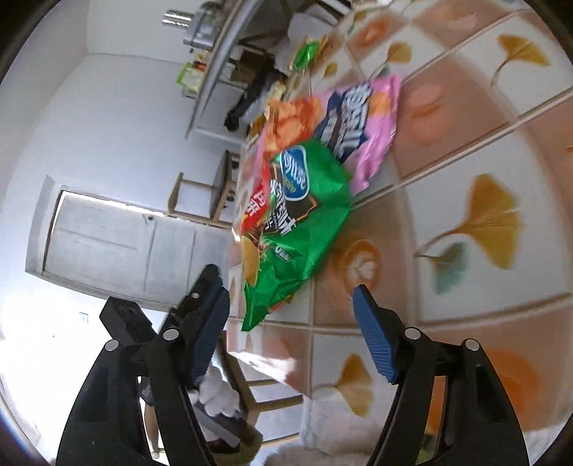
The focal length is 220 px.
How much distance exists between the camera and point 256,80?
43.74 inches

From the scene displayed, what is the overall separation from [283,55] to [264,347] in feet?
4.64

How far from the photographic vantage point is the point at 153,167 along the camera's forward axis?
5.167ft

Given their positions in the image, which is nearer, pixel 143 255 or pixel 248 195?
pixel 248 195

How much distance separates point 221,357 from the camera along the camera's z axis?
584mm

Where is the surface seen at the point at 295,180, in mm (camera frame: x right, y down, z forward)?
(3, -50, 199)

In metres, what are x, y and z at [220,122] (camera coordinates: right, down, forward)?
(-0.600, -0.942, 1.621)

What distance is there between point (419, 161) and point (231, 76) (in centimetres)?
196.4

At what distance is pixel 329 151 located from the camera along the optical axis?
19.2 cm

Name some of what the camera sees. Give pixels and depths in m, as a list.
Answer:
- white door (107,244): 1.468 m
- green chip bag (294,222): 0.201 m

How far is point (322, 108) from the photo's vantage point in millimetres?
228

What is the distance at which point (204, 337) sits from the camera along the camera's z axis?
0.07 metres

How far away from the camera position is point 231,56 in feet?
4.54

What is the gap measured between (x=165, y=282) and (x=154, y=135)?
133.8 centimetres

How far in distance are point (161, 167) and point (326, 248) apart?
75.92 inches

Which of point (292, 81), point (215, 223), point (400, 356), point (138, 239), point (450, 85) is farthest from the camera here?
point (138, 239)

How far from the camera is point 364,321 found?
9.2 centimetres

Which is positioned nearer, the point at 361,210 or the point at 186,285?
the point at 361,210
